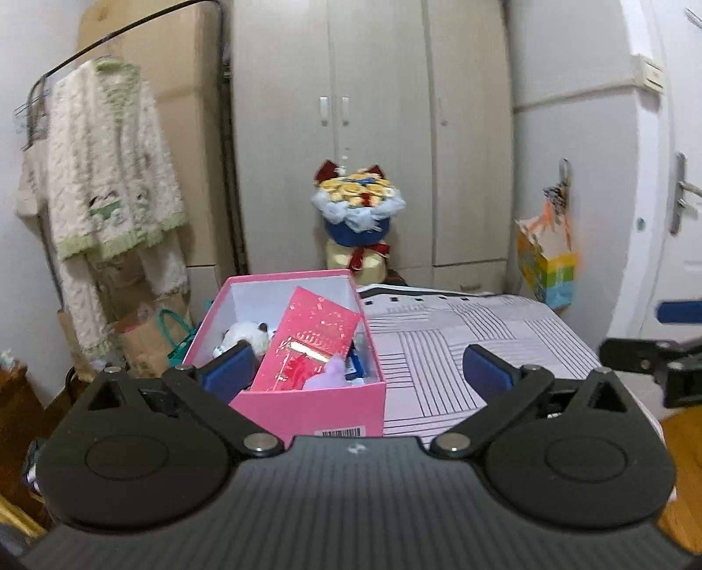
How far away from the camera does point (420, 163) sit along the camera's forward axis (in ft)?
3.693

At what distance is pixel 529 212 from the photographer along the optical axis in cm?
111.9

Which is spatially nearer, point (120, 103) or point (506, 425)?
point (506, 425)

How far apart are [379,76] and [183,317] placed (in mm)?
1168

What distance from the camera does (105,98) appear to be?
0.694 m

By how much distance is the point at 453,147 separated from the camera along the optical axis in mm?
1114

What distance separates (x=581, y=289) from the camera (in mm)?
814

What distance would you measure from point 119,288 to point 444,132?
5.027 feet

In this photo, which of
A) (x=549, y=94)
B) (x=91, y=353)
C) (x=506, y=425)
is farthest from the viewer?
(x=549, y=94)

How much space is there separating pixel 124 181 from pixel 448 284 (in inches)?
50.15

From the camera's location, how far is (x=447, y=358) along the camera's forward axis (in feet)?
1.568

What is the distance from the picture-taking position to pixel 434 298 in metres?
0.682

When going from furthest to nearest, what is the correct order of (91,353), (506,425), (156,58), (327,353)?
(156,58) > (91,353) > (327,353) > (506,425)

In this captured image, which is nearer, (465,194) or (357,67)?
(357,67)

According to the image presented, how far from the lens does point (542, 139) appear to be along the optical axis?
3.175 ft

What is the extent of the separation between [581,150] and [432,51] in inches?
24.84

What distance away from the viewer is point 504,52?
3.252ft

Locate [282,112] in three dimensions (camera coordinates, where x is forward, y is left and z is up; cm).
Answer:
(101.0, 24.4, 54.3)

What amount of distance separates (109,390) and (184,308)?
1.292m

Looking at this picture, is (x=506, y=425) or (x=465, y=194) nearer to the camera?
(x=506, y=425)

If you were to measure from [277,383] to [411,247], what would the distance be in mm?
961

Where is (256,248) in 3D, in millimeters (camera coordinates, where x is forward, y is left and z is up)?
(1163, 360, 81)

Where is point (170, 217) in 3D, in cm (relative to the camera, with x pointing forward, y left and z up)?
(103.8, 66.0, 19.2)
